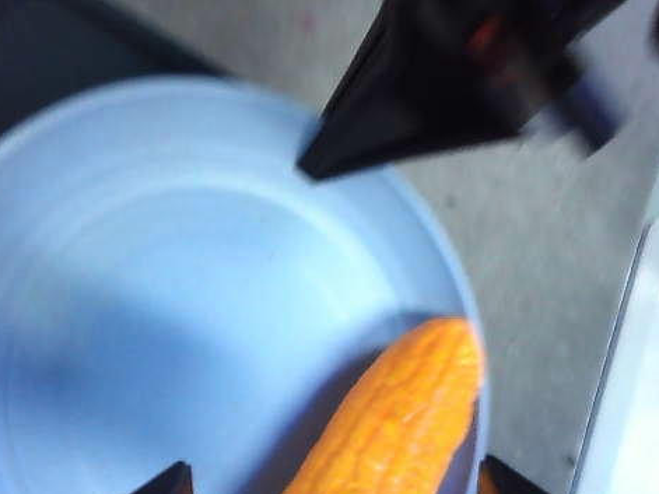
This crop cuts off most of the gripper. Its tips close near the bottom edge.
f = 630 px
Input: How much lateral travel brings the tool tip in line with the corn? [centimeters]
Output: 0.8 centimeters right
Input: How much lateral travel brings the tool tip in line with the plate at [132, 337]?
a) 7.9 centimeters right
b) 7.9 centimeters left
Output: b
Input: Is the corn still farther away than 20 centimeters along the line the tool tip is pointing?
a) Yes
b) No
Output: b
Input: Robot, how far up or down in your own frame do you need to shift to line up with the corn?
a) 6.0 centimeters down
b) 6.0 centimeters up
Output: a
Input: At what distance from the camera does the plate appear?
a) 12.2 centimeters
b) 24.2 centimeters
Output: b
